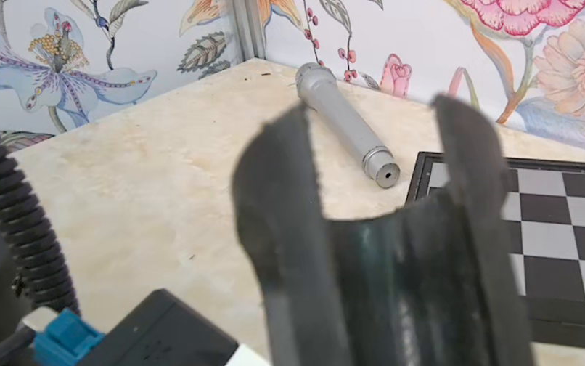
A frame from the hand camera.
farther item, pixel (x=377, y=200) vs pixel (x=391, y=1): Pixel (x=391, y=1).
viewer distance to pixel (x=546, y=225): 31.4 cm.
line length pixel (x=93, y=199) to pixel (x=290, y=8): 37.2 cm.
depth of pixel (x=69, y=201): 50.2 cm.
